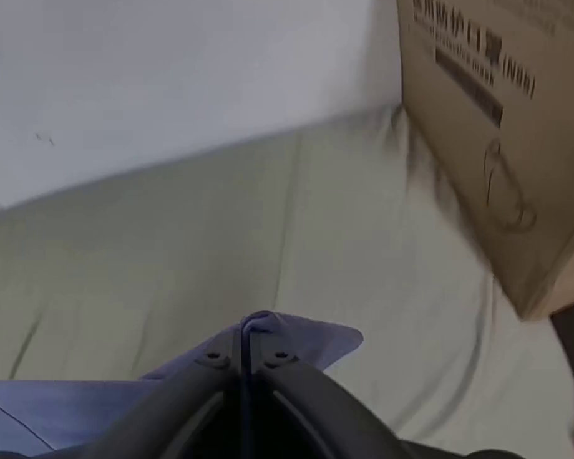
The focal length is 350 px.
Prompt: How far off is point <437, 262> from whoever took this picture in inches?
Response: 21.8in

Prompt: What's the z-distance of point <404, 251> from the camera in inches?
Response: 22.7in

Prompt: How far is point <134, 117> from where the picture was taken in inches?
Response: 30.7in

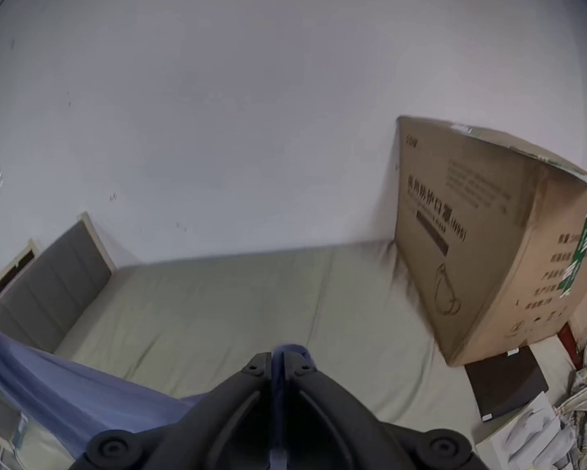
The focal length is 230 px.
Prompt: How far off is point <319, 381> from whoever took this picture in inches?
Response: 3.0in

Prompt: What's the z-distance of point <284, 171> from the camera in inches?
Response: 33.0in

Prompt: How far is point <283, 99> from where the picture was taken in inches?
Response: 27.8in

